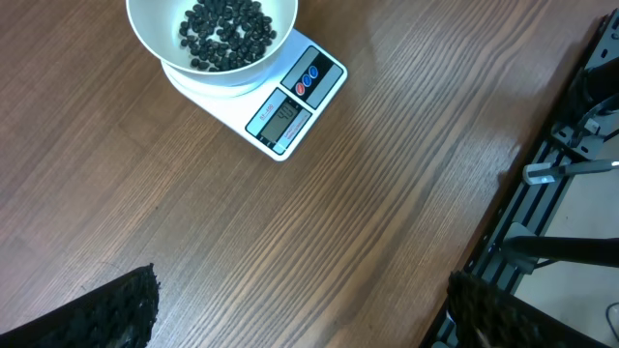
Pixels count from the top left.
true distance the point at (49, 117) to the scale at (290, 106) (mm):
289
depth to the point at (91, 333) (mm):
68
estimated depth of the point at (525, 73) (mm):
449
